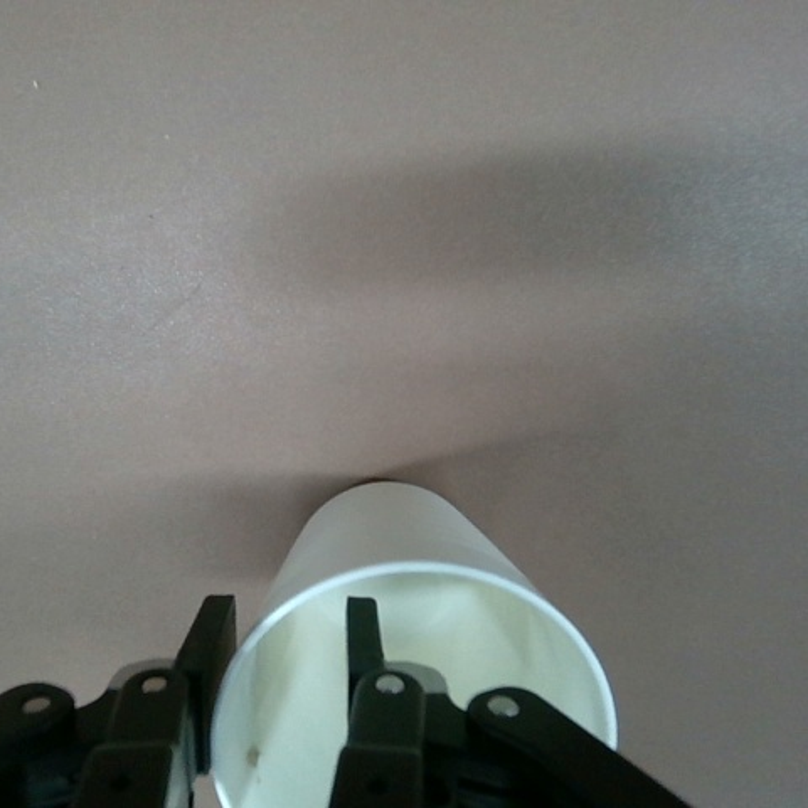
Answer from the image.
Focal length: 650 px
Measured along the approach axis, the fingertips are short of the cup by 0.031 metres.
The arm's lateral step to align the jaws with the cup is 0.050 metres to the right.
